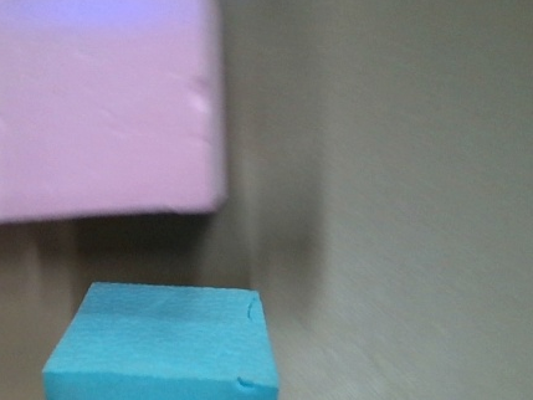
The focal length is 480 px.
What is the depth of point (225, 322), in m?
0.145
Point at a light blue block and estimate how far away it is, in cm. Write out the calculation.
Pixel: (160, 375)
Edges: (46, 397), (276, 397)
Apparent size = 276 - 46 = 230 px
Physical size ≈ 5.6 cm
Distance from the camera = focal length × physical size / apparent size = 480 × 5.6 / 230 = 11.7 cm
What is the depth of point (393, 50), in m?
0.167
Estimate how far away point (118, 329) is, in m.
0.136
